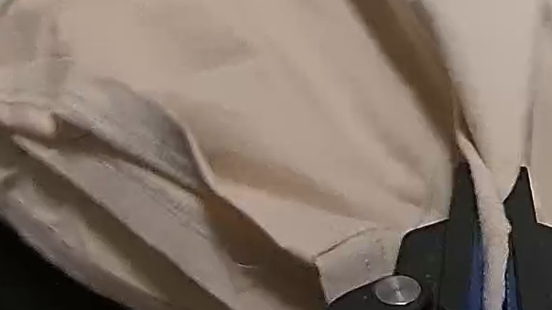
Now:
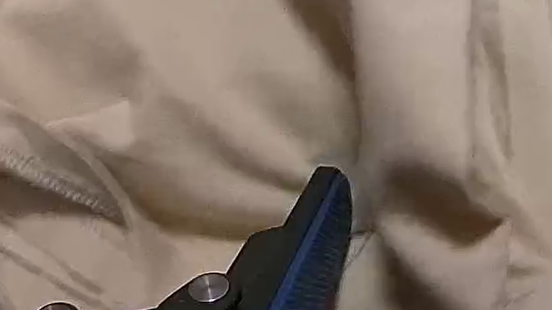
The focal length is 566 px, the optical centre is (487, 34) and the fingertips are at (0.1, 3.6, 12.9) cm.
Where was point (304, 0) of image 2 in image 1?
[382, 24]
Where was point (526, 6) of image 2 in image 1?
out of view
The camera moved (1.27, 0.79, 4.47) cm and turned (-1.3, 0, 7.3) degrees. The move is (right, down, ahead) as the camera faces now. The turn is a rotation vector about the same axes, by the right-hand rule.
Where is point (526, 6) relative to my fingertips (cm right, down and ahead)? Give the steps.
In image 1: out of view, so can't triangulate
Depth by eye: about 15.1 cm
Right of the camera = (x - centre x) * depth / focal length = (526 - 487) * 15.1 / 566 = 1.0 cm
Down from the camera = (y - centre y) * depth / focal length = (6 - 34) * 15.1 / 566 = -0.7 cm
Offset = (right, down, depth) - fingertips = (1.0, -0.7, 15.1) - (0.1, 3.6, 12.9) = (0.9, -4.3, 2.2) cm
Between the fingers? no
